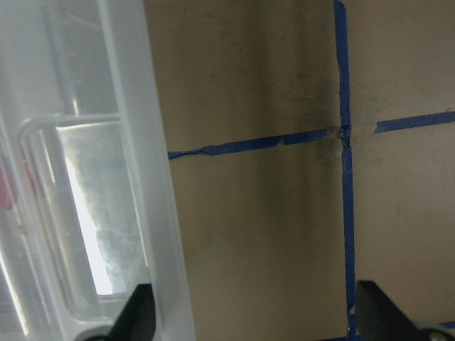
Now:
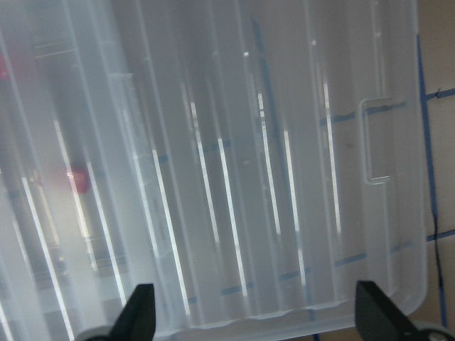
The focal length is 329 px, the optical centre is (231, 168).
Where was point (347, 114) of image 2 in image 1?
out of view
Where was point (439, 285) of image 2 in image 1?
out of view
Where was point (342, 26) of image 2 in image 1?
out of view
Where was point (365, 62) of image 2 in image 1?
out of view
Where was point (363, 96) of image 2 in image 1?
out of view
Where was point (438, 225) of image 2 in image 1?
out of view
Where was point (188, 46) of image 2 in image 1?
out of view
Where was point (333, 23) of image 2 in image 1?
out of view
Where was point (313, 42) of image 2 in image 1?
out of view
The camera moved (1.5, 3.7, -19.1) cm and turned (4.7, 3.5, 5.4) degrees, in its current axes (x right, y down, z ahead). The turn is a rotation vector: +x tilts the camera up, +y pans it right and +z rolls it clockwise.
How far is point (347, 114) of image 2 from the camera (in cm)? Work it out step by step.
In image 1: out of view, so can't triangulate
Estimated depth ≈ 51.2 cm
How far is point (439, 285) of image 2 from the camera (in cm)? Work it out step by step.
In image 1: out of view, so can't triangulate
Estimated depth ≈ 59.1 cm
